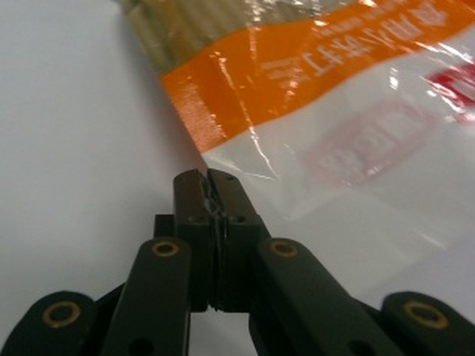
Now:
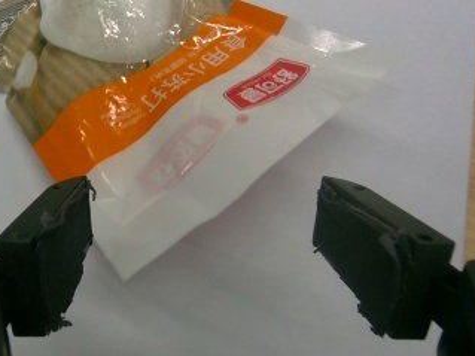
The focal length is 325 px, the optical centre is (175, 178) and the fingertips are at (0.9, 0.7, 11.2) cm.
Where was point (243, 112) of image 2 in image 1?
[463, 111]
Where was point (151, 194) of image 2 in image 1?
[324, 186]
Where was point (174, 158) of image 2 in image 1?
[360, 148]
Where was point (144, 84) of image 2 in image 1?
[306, 38]
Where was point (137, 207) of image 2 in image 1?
[308, 200]
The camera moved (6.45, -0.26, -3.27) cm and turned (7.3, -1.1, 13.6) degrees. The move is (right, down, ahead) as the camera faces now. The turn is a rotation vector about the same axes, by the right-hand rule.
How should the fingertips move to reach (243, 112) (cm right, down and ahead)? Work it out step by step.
In image 1: (463, 111)
Lens distortion: small
Without the rotation = (463, 111) rotated by (-7.3, 1.1, -13.6) degrees = (446, 87)
Shift in x = 446 − 243 = 203 px
Pixels from centre = 446 − 175 = 271 px
Depth = (focal length × move right − pixels from centre × move ahead) ÷ shift = (325 × 6.45 − 271 × (-3.27)) ÷ 203 = (2096.25 − (-886.17)) ÷ 203 = 2982.42 ÷ 203 = 14.7 cm
Right of the camera = (x − centre x) × depth ÷ focal length = (243 − 175) × 14.7 ÷ 325 = 3.1 cm
Down from the camera = (y − centre y) × depth ÷ focal length = (112 − 178) × 14.7 ÷ 325 = -3.0 cm
Offset = (right, down, depth) − fingertips = (3.1, -3.0, 14.7) − (0.9, 0.7, 11.2) = (2.2, -3.7, 3.5) cm
If I closed now, would that point be between the fingertips? no
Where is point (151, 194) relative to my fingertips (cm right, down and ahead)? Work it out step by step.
In image 1: (324, 186)
Lens distortion: small
Without the rotation = (324, 186) rotated by (-7.3, 1.1, -13.6) degrees = (335, 191)
Shift in x = 335 − 151 = 184 px
Pixels from centre = 335 − 175 = 160 px
Depth = (focal length × move right − pixels from centre × move ahead) ÷ shift = (325 × 6.45 − 160 × (-3.27)) ÷ 184 = (2096.25 − (-523.2)) ÷ 184 = 2619.45 ÷ 184 = 14.2 cm
Right of the camera = (x − centre x) × depth ÷ focal length = (151 − 175) × 14.2 ÷ 325 = -1.0 cm
Down from the camera = (y − centre y) × depth ÷ focal length = (194 − 178) × 14.2 ÷ 325 = 0.7 cm
Offset = (right, down, depth) − fingertips = (-1.0, 0.7, 14.2) − (0.9, 0.7, 11.2) = (-1.9, 0.0, 3.0) cm
If I closed now, would that point be between the fingertips? no
